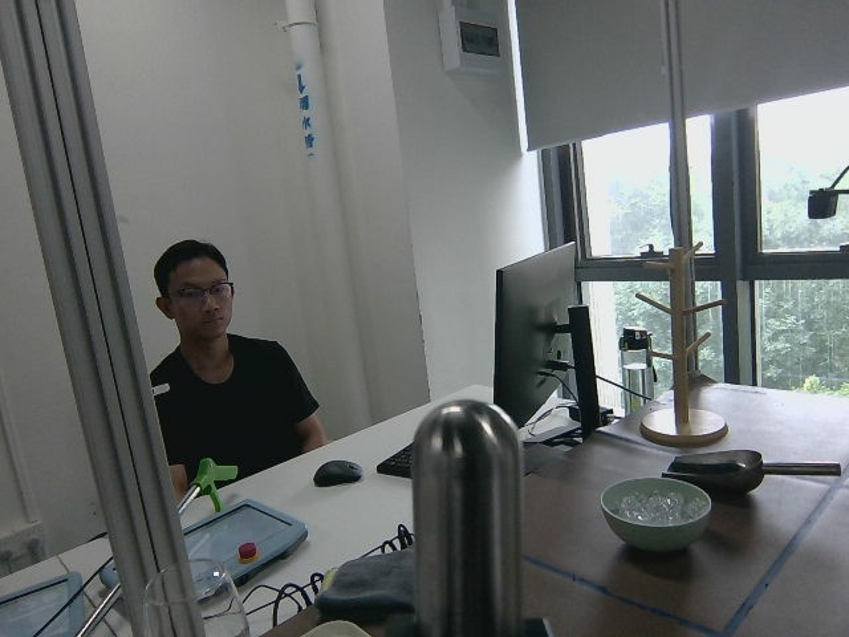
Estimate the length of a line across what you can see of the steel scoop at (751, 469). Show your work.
Actual size ≈ 5.8 cm
Edge pixels: (751, 450), (751, 489)
Size in the image = 489 - 450 = 39 px
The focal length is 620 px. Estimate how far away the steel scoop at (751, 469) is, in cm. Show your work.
Depth = focal length * actual size / size in the image = 620 * 5.8 / 39 = 92.2 cm
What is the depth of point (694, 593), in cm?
68.6
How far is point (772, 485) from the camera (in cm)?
90.0
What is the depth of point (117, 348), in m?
0.569
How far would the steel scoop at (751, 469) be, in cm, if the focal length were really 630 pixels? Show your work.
Depth = focal length * actual size / size in the image = 630 * 5.8 / 39 = 93.7 cm
